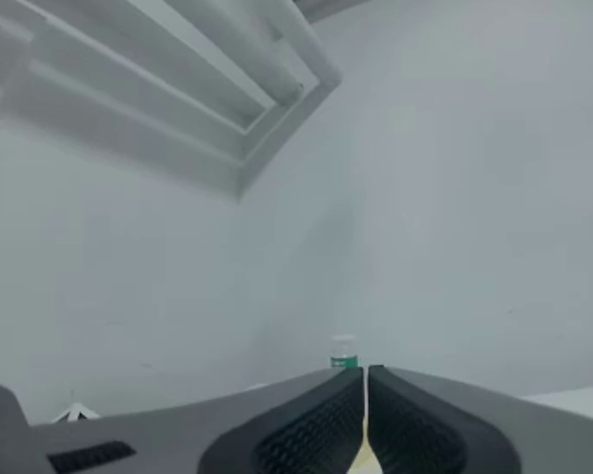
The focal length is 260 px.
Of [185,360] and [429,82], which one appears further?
[185,360]

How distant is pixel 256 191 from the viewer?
1.09 m

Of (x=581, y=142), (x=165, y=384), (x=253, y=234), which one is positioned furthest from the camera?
(x=253, y=234)

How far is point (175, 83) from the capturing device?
973 millimetres

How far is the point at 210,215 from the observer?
3.434 feet

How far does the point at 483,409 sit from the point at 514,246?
0.68 metres

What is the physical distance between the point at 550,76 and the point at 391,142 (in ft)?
1.81

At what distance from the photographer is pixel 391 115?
0.78 m

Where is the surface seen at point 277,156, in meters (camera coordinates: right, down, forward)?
(-0.083, -0.323, 1.054)

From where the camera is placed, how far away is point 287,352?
89.0 cm

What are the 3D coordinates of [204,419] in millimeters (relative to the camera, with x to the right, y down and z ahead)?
(-26, 47, 61)

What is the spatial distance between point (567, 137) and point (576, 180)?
0.13m

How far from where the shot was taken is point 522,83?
1.730ft

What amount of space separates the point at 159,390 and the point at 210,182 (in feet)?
2.51

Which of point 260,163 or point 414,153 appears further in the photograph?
point 260,163

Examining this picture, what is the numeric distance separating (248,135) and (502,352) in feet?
4.16

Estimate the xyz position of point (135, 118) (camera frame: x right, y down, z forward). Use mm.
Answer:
(-568, -399, 841)

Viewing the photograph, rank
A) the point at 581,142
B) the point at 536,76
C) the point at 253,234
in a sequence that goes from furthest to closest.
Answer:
the point at 253,234 > the point at 536,76 > the point at 581,142

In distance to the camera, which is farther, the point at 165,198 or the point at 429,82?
the point at 165,198

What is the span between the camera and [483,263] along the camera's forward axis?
55.8cm

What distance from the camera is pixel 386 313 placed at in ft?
2.29

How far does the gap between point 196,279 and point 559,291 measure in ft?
3.70

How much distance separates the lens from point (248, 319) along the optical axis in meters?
1.02
